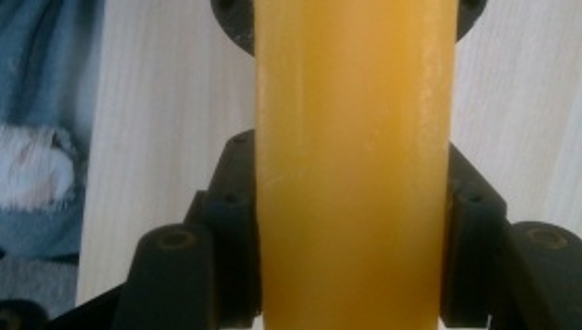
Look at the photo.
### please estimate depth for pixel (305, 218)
6.5 cm

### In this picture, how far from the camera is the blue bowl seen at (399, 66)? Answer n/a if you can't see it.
n/a

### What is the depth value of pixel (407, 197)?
6.5 cm

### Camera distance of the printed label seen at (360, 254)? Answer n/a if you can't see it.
n/a

